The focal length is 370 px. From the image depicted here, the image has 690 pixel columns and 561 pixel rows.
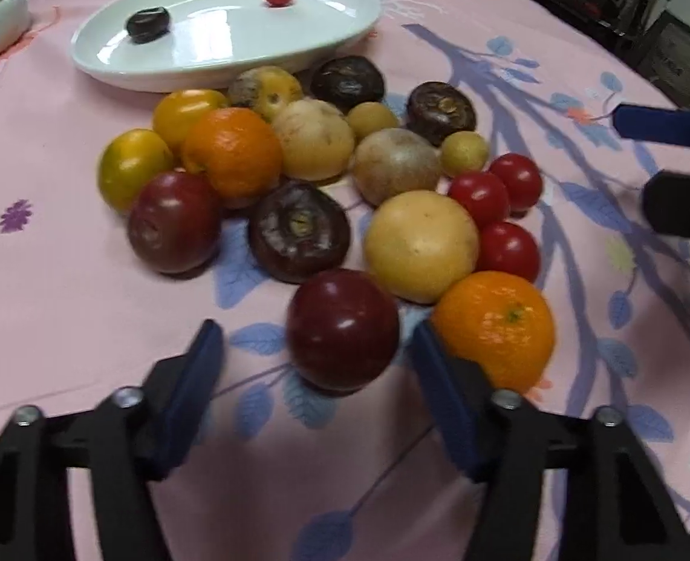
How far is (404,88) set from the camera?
0.227 m

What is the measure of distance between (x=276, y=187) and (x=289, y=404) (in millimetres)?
84

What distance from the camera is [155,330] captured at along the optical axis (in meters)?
0.130

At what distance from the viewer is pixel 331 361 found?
0.352ft

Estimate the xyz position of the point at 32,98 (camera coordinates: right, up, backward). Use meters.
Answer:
(-0.254, 0.139, -0.193)

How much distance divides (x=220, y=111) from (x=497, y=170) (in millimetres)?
133

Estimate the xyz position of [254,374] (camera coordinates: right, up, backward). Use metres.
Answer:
(-0.032, -0.034, -0.127)

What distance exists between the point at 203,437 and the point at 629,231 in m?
0.249

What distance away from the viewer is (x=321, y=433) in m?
0.119

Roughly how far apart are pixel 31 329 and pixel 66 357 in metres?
0.026

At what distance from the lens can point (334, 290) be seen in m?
0.113

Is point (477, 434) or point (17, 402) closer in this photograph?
point (477, 434)

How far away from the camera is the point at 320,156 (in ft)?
0.518

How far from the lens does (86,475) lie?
3.80 inches

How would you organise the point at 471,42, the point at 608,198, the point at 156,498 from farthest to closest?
the point at 471,42
the point at 608,198
the point at 156,498

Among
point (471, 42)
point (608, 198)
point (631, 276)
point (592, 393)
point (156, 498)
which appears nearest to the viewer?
point (156, 498)

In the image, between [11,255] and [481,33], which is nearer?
[11,255]

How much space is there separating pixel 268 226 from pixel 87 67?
0.561ft

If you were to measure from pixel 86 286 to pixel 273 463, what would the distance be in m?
0.107

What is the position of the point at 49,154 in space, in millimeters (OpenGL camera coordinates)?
(-184, 73, -168)

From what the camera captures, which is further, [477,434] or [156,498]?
[156,498]

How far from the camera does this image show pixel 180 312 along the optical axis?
135mm

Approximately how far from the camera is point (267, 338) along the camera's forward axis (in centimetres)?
13.5
